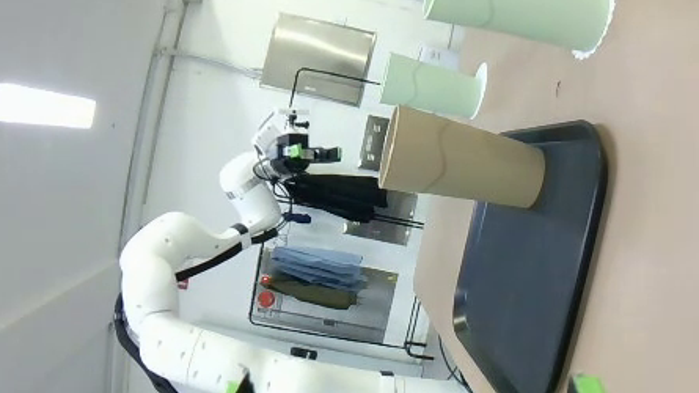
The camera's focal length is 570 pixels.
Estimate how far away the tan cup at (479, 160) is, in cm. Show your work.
True size ≈ 16.1 cm
Opposite edges: (383, 146), (543, 170)
Apparent size = sqrt((543 - 383)^2 + (170 - 146)^2) = 162 px
Depth = focal length * true size / apparent size = 570 * 16.1 / 162 = 56.6 cm
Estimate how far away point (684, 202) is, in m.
0.324
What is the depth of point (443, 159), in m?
0.534
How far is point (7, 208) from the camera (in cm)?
223.2
